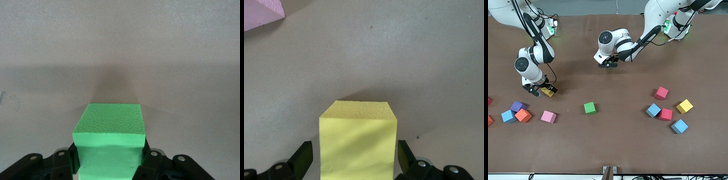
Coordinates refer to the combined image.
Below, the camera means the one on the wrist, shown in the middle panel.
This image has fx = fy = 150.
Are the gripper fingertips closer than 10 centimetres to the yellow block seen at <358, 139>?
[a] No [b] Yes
[b]
